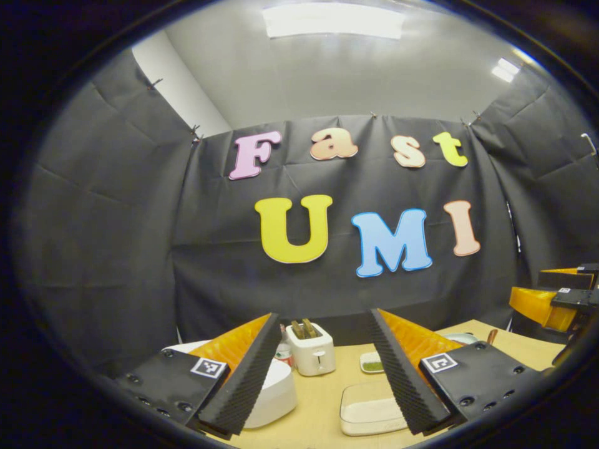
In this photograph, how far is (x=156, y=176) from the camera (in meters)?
0.907

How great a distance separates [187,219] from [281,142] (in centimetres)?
76.1

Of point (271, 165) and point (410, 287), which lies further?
point (271, 165)

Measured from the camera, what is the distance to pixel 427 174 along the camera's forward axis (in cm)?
90.3

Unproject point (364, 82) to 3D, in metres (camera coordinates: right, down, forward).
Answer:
(0.705, -1.936, 1.699)

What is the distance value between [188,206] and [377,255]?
1.096 meters

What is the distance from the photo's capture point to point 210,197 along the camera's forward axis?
1064 millimetres

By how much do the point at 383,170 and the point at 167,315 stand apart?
1.474 m

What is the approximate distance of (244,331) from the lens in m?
0.115

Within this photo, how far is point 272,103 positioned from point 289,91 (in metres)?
0.335

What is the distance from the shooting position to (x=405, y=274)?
79.3 cm

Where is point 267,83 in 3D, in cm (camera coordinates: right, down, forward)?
(-47.4, -200.7, 189.6)

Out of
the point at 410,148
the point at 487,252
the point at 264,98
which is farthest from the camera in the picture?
the point at 264,98

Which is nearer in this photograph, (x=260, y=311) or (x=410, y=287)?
(x=410, y=287)

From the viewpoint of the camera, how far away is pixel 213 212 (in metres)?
1.026

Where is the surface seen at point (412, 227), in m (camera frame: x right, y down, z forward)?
(0.539, 0.018, 0.847)

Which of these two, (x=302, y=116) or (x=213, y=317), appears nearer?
(x=213, y=317)

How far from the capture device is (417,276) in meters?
0.777

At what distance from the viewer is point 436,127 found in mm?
978

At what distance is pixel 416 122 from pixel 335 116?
22.12 inches

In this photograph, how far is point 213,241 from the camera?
3.183 ft

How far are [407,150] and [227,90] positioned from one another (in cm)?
244.3

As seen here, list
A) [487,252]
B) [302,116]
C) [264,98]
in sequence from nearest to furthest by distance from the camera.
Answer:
[487,252], [264,98], [302,116]
